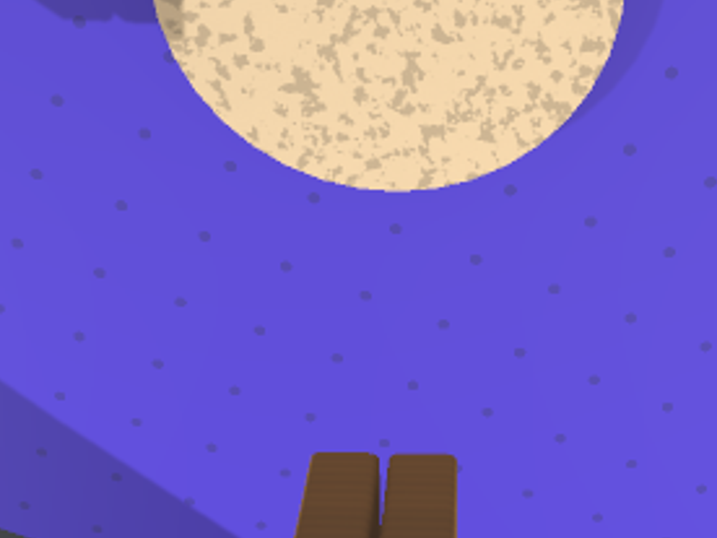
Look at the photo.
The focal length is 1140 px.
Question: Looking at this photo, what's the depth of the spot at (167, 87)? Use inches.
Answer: I'd say 8.7 inches.

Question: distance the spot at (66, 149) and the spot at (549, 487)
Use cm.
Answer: Around 12.9 centimeters.

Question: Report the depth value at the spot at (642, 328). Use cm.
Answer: About 23.8 centimeters from the camera.

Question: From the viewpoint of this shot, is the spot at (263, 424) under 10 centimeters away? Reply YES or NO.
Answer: NO

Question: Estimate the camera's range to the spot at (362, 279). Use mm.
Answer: It's roughly 240 millimeters from the lens.

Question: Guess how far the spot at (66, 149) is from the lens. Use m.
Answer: It's about 0.232 meters away.

